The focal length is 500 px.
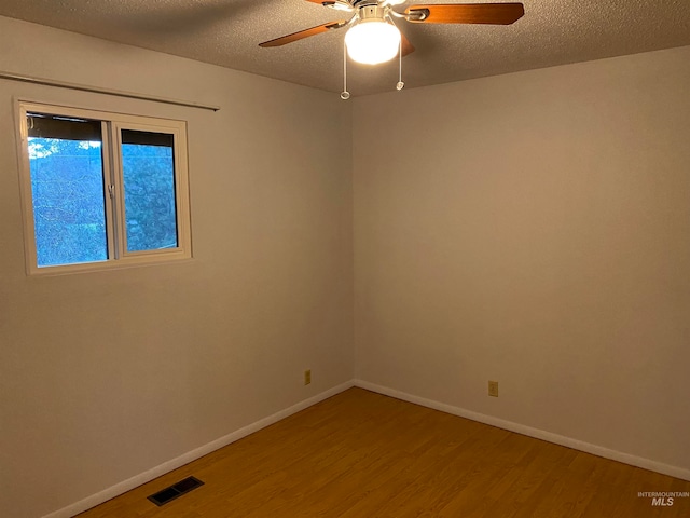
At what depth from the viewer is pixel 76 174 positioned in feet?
8.41

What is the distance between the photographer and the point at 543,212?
10.6 feet

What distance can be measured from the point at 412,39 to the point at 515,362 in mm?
2187

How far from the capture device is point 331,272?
13.3 ft

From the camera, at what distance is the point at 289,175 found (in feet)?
11.9

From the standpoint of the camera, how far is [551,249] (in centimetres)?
321

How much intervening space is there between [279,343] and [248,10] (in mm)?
2258

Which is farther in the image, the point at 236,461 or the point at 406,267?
the point at 406,267

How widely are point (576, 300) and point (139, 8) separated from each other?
2.86m

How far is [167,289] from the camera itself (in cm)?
294

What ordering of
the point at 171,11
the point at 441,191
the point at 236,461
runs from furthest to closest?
the point at 441,191 → the point at 236,461 → the point at 171,11

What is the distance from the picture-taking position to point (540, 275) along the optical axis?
3.27 m

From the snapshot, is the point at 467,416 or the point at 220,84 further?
the point at 467,416

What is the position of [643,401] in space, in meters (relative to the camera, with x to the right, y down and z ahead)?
(1.77, 0.85, 2.97)

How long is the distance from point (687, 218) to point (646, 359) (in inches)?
33.2

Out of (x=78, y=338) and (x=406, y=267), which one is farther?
(x=406, y=267)

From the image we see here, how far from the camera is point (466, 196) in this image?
3553 millimetres

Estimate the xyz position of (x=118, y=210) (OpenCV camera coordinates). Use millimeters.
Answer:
(-1219, -258, 2693)

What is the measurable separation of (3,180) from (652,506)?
3595 mm

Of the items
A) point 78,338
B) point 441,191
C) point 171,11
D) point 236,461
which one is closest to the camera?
point 171,11

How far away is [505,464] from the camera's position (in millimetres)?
3057

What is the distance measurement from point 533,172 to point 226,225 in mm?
2008

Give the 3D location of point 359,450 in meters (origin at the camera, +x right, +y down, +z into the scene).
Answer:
(0.09, 1.24, 3.25)
